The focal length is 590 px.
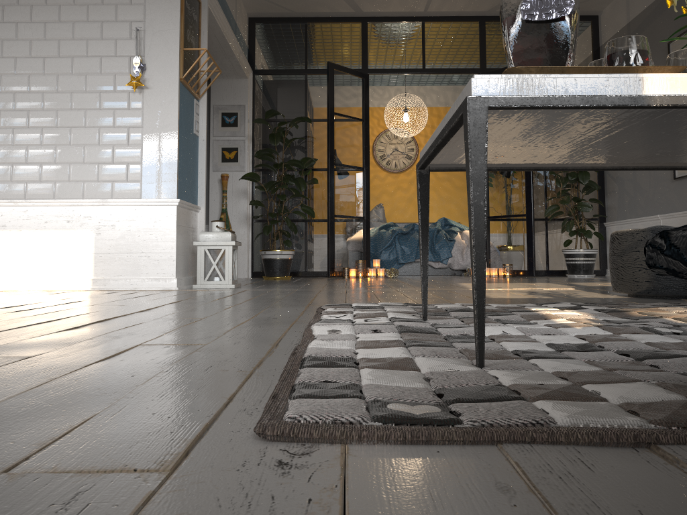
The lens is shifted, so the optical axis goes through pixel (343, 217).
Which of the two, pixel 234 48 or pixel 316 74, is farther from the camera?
pixel 316 74

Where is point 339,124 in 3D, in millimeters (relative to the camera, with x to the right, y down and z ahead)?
(-40, -1004, 6438)

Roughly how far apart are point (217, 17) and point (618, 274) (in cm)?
379

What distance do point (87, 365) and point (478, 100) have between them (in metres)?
0.85

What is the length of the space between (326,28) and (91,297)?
4685 mm

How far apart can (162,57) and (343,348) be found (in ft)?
10.9

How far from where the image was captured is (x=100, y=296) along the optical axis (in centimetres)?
324

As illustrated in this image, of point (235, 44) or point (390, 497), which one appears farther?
point (235, 44)

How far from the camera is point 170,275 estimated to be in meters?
3.88

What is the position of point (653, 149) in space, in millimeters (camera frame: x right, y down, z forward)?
(752, -164, 1439)

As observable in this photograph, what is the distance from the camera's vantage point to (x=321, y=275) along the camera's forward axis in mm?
6647

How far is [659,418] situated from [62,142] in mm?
4011

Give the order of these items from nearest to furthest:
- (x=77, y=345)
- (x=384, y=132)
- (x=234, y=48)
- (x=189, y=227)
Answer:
(x=77, y=345) < (x=189, y=227) < (x=234, y=48) < (x=384, y=132)

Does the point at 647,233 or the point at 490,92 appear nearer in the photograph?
the point at 490,92

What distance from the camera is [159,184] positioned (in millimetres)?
3905

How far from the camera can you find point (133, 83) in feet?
12.8

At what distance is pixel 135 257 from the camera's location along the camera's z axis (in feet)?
12.8

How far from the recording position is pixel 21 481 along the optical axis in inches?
20.5

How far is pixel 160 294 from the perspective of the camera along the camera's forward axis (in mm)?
3370

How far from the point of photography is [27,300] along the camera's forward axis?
2.95 m

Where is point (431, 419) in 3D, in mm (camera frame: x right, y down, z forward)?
(96, 221, 649)

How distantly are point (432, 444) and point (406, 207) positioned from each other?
8814 millimetres

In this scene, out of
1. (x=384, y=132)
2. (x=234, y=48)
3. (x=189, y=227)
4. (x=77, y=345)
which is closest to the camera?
(x=77, y=345)
